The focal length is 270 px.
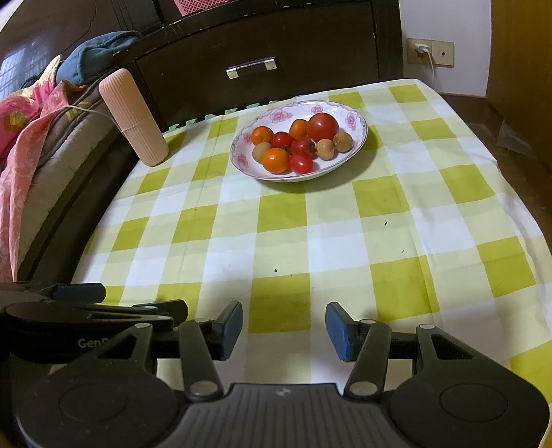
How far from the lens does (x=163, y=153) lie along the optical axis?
45.0 centimetres

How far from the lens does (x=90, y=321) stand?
0.095 m

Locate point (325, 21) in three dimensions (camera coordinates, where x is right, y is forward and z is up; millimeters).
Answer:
(79, 358, 342)

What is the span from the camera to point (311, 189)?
31.7cm

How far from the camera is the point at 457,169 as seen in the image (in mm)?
272

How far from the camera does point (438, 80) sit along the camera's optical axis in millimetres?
708

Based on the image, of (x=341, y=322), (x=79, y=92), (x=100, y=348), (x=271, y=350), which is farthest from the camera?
(x=79, y=92)

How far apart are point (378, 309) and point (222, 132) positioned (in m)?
0.390

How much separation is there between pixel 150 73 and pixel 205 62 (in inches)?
4.79

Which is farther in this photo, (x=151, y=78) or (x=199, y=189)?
(x=151, y=78)

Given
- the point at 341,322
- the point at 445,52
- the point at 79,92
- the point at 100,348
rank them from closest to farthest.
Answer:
1. the point at 100,348
2. the point at 341,322
3. the point at 79,92
4. the point at 445,52

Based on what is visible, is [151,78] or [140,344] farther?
[151,78]

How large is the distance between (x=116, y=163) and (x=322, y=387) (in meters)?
0.550

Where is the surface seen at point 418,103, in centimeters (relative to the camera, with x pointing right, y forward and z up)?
(23.0, 37.1, 20.2)

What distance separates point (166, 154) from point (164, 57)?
203mm

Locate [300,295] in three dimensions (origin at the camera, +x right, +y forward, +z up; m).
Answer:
(0.022, 0.236, -0.063)

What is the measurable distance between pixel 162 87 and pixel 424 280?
559 mm

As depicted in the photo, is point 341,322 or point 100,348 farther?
point 341,322

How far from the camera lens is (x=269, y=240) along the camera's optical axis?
0.286 metres

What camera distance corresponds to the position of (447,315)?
183 mm

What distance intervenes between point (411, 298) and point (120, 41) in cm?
74.2

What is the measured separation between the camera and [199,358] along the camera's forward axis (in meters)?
0.067

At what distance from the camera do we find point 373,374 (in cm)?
6.0
